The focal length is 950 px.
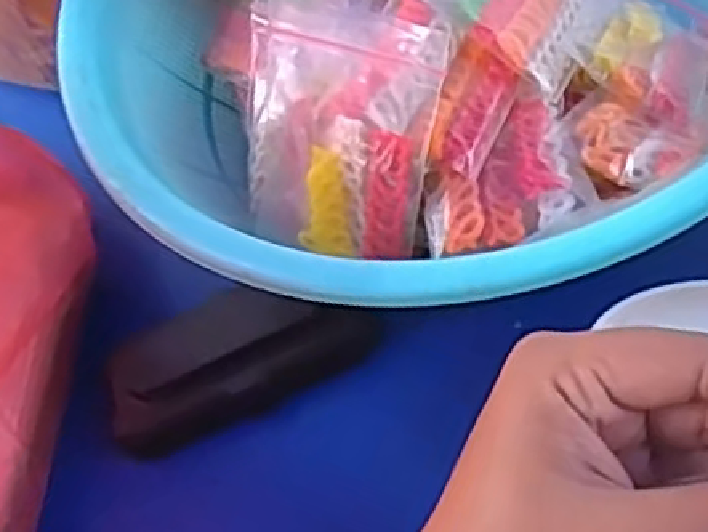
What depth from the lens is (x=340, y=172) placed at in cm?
33.5

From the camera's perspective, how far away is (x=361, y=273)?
0.997 ft

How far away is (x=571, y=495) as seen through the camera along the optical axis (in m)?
0.23

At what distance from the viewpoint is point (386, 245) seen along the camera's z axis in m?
0.34

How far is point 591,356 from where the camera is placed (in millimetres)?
228

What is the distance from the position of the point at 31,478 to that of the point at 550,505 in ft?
0.76

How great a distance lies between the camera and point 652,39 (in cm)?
35.1

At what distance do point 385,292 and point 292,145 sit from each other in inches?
3.00

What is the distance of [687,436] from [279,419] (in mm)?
196

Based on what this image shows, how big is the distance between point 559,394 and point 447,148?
0.404 ft

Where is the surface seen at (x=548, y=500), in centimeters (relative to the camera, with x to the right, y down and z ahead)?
(4.7, 5.6, 22.5)

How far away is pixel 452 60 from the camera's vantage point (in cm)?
34.6

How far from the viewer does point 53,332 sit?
1.335ft

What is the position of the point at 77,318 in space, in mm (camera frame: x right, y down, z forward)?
(-111, 21, 424)

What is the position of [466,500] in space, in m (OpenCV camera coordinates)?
(0.029, 0.059, 0.240)

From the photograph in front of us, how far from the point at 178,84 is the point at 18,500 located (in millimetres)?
174

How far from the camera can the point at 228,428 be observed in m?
0.39

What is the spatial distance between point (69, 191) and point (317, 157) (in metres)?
0.15
